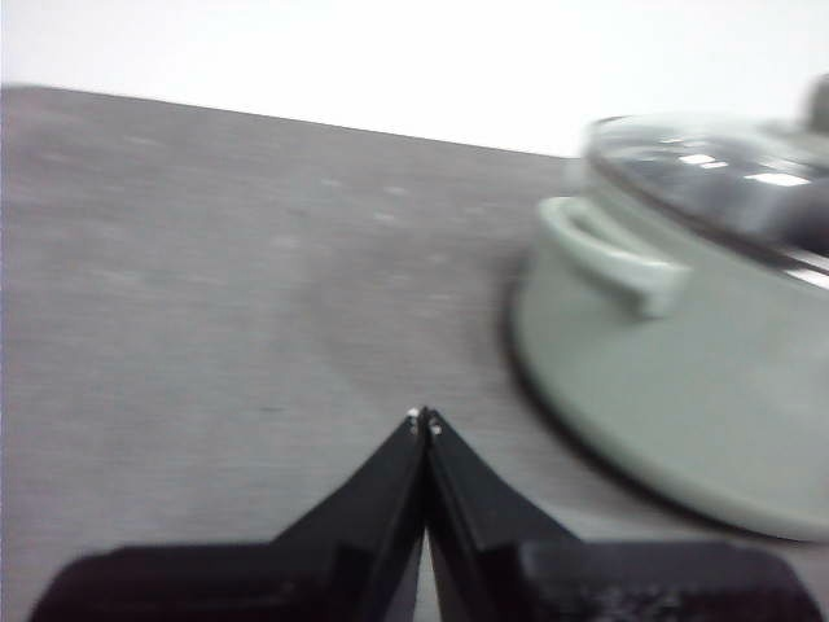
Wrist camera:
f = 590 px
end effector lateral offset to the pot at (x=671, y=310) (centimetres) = right: 10.3
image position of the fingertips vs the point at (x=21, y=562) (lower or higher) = higher
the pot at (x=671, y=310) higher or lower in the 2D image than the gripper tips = higher
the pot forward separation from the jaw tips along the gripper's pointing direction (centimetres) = 11.6
